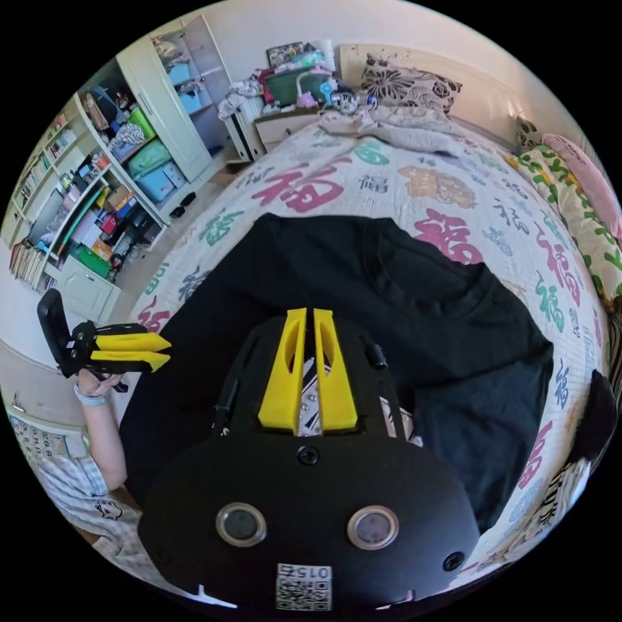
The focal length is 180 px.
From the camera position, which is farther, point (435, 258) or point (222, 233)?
point (222, 233)

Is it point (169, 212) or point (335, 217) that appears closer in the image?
point (335, 217)

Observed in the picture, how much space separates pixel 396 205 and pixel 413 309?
0.227 m

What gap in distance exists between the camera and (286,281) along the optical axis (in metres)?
0.258

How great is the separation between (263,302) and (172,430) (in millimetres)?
249

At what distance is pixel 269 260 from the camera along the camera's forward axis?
0.920 feet

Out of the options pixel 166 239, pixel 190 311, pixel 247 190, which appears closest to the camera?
pixel 190 311

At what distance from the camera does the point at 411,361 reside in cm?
19.6

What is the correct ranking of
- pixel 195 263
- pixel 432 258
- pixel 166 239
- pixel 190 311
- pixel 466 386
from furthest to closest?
1. pixel 166 239
2. pixel 195 263
3. pixel 190 311
4. pixel 432 258
5. pixel 466 386

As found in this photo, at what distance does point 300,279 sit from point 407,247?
0.569 ft

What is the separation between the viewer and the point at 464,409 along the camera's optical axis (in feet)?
0.523

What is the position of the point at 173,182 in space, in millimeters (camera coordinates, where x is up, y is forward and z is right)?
(1515, 1359, -1571)

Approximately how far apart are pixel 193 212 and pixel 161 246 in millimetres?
465

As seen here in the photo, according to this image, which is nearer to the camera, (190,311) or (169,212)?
(190,311)

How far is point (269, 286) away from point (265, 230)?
123 millimetres

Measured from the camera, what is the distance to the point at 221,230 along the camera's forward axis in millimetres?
359

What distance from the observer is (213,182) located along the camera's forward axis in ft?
4.410

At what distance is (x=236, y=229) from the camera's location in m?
0.345

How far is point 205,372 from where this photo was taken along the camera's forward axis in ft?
0.739

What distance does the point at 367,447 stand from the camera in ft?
0.150

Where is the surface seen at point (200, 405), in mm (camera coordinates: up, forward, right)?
(-123, 207, -155)

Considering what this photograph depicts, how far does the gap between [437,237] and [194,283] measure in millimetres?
461

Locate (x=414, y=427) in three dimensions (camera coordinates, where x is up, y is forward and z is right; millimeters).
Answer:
(-131, 170, 120)
